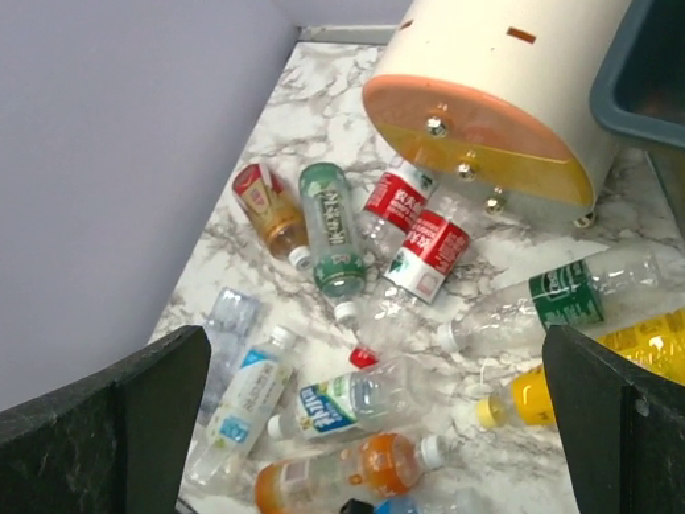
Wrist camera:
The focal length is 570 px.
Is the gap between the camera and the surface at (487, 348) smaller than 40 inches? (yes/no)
Yes
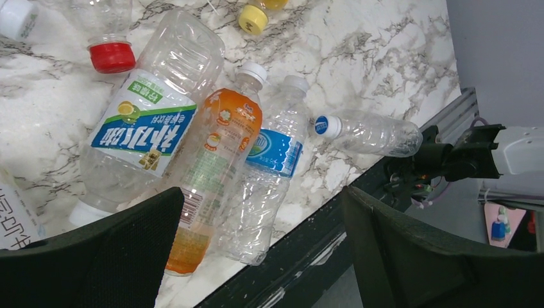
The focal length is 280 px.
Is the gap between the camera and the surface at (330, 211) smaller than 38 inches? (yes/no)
Yes
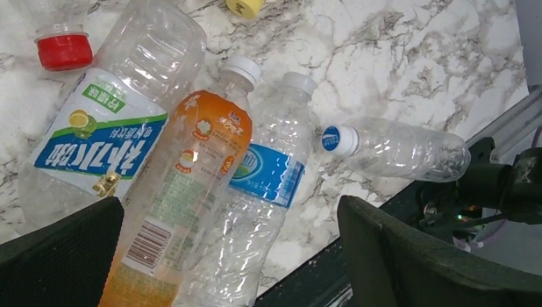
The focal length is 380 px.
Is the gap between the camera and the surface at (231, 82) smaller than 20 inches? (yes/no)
Yes
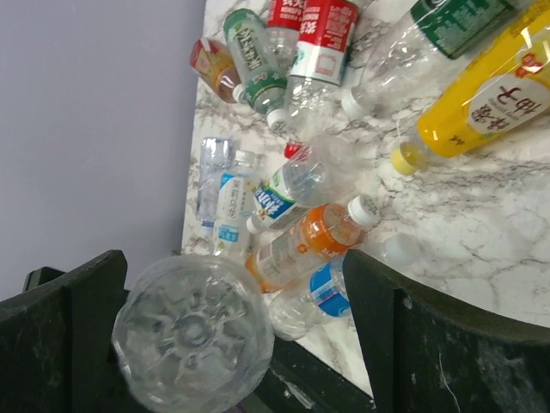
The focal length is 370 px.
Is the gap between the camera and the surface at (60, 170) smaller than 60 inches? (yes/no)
Yes
